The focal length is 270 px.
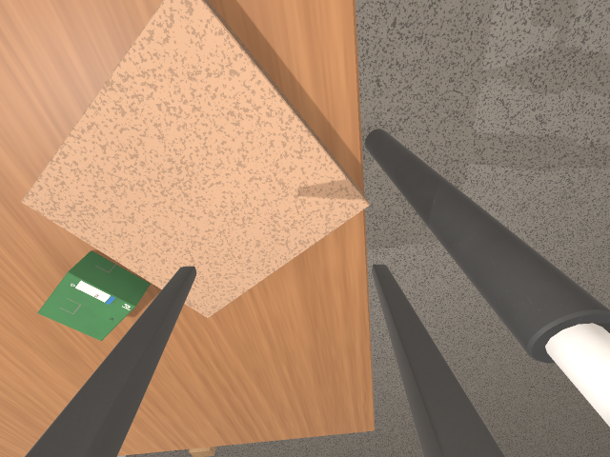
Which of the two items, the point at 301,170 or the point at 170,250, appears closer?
the point at 301,170

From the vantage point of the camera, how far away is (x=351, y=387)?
1.191ft

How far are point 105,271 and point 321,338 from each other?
0.732ft

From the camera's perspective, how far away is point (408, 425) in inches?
87.89

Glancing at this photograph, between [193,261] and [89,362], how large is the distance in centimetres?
23.7

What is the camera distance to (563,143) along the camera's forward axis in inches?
39.76

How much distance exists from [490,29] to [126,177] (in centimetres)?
110.0

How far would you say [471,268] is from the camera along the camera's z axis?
38.7cm

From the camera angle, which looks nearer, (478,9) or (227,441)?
(227,441)

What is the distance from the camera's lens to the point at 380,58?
85.2 cm

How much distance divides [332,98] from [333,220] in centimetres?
8.2

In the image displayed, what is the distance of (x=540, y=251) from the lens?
1.286m

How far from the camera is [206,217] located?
0.638 feet

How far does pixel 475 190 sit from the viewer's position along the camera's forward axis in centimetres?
110.6

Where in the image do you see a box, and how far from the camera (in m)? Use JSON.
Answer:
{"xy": [194, 164], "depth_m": 0.173}

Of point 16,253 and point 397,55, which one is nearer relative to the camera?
point 16,253

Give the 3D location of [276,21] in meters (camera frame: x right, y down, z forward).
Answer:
(-0.016, -0.118, 0.153)

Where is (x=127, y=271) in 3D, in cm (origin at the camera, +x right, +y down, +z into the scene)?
(-16.2, 4.0, 24.5)
